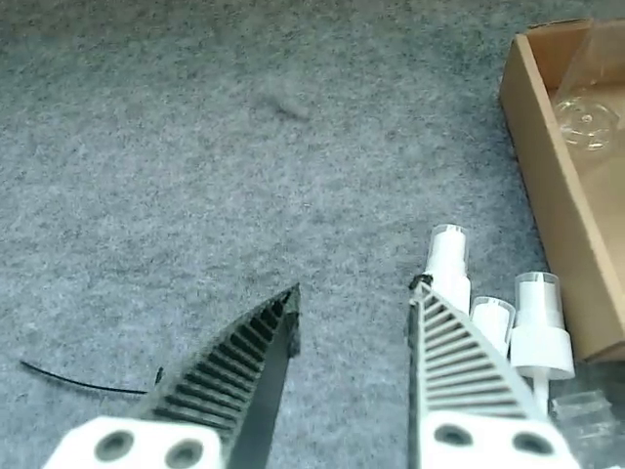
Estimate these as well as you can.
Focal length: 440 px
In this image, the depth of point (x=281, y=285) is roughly 21.7 cm.
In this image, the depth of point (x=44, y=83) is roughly 30.2 cm.
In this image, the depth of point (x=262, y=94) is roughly 27.3 cm.
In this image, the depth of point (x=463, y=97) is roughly 25.3 cm.
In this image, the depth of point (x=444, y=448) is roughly 7.1 cm.
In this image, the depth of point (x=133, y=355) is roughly 21.1 cm.
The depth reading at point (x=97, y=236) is 24.3 cm.
